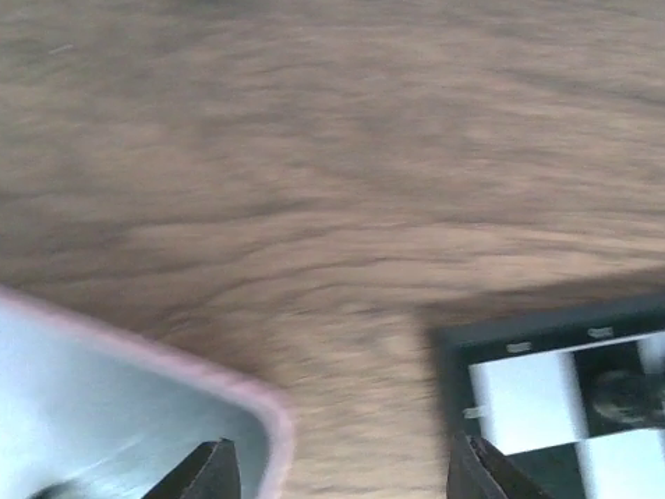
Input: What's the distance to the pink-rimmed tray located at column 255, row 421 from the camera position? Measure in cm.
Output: ~19.7 cm
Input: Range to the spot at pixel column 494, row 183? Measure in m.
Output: ~0.223 m
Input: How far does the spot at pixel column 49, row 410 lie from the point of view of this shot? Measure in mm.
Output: ~194 mm
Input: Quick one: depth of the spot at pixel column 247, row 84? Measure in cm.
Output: ~22.4 cm
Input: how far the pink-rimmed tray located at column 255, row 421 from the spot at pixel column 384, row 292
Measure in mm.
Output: ~68 mm
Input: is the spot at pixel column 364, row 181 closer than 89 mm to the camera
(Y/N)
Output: N
